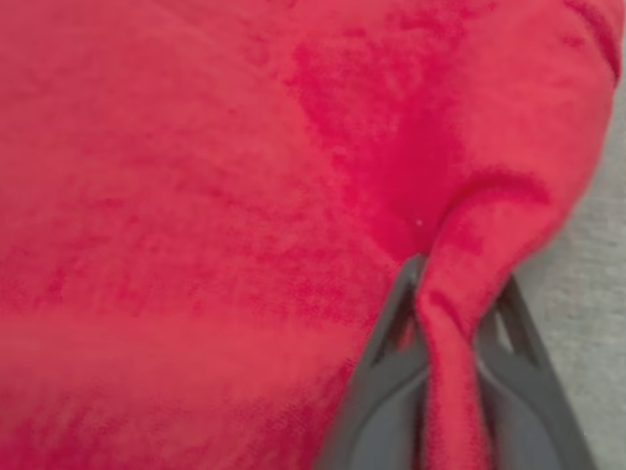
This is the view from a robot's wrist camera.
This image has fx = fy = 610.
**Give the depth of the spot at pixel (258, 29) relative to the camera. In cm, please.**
about 14.8 centimetres

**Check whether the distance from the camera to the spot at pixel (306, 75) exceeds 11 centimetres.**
yes

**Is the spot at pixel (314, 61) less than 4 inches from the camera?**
no

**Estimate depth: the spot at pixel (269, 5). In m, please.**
about 0.153 metres

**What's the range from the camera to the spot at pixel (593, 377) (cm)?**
about 10.2 centimetres

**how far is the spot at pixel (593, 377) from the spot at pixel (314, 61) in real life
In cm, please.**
about 8.9 centimetres

